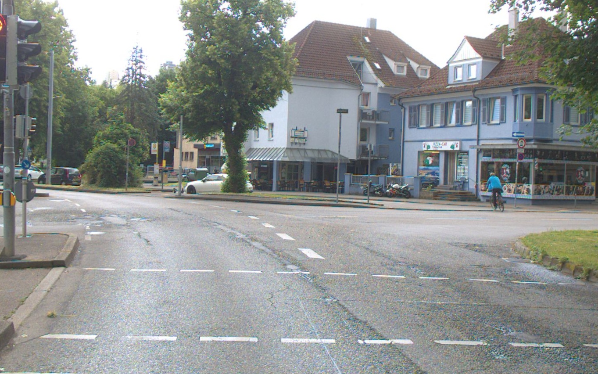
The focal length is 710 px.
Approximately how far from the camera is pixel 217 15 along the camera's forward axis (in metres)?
35.7

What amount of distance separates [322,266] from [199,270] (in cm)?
198

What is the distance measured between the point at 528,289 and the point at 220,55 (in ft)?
82.5

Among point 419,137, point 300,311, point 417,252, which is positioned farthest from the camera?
point 419,137

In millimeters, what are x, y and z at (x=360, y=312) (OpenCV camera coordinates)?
(651, 1271, 7604)

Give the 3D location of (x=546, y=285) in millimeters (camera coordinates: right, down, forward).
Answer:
(3558, 1343, 10317)

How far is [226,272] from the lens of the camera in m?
10.0

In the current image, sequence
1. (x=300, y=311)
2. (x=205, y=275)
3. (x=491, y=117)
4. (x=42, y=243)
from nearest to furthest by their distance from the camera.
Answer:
(x=300, y=311) → (x=205, y=275) → (x=42, y=243) → (x=491, y=117)

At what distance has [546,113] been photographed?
144 ft

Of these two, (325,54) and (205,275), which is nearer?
(205,275)

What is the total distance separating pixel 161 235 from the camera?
15.5 meters

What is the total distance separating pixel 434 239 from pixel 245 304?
976 cm

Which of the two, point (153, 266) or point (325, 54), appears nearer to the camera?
point (153, 266)

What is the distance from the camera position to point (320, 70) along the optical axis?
5826cm

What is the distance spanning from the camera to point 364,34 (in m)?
65.5

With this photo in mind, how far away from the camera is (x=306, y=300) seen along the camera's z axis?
323 inches

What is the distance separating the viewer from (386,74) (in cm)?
6166

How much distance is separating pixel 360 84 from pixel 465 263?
46.8 metres

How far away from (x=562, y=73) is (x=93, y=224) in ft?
38.5

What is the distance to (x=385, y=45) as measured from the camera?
65.4m

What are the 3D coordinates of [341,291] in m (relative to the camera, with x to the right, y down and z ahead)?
(0.53, 1.25, 8.92)

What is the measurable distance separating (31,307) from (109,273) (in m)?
2.65

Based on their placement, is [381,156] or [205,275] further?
[381,156]
